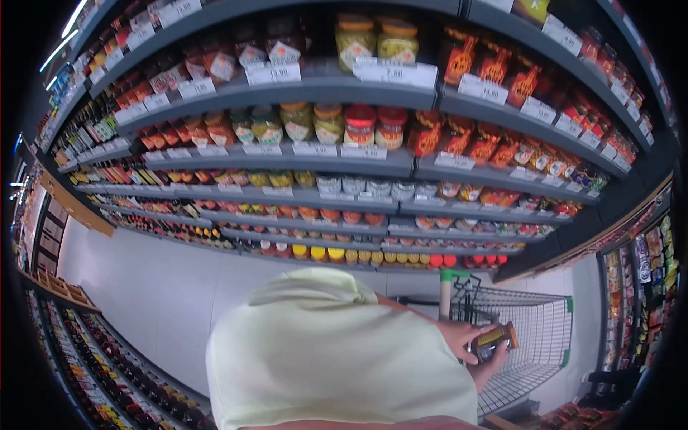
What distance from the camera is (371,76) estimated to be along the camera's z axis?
0.30 metres

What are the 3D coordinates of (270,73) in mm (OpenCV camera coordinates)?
(-135, -228, 301)

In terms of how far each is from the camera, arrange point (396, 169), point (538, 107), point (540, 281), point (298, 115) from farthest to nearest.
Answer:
point (540, 281) → point (396, 169) → point (298, 115) → point (538, 107)

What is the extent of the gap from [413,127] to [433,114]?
0.199 ft

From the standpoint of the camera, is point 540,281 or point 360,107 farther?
point 540,281

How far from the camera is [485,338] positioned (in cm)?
32.1

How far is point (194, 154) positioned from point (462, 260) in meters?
1.39

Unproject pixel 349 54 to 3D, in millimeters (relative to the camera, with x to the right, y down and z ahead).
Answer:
(-2, -242, 284)

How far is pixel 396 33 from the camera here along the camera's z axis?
0.802ft

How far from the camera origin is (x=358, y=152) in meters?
0.47

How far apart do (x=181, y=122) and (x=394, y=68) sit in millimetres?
541

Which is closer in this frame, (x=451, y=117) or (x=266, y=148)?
(x=451, y=117)

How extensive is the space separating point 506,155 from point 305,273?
0.51 m

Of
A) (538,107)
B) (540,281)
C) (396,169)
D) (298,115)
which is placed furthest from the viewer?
(540,281)

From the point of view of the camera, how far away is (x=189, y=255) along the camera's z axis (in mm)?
1321

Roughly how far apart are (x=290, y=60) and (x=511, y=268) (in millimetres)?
1600

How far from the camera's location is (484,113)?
392 mm

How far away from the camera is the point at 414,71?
288 millimetres

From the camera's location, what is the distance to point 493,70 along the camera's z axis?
0.855 feet

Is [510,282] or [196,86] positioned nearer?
[196,86]

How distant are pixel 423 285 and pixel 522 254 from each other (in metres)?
0.68

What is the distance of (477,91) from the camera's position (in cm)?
29.4

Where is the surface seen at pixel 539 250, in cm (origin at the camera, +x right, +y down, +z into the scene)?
(112.1, 24.6, 93.8)
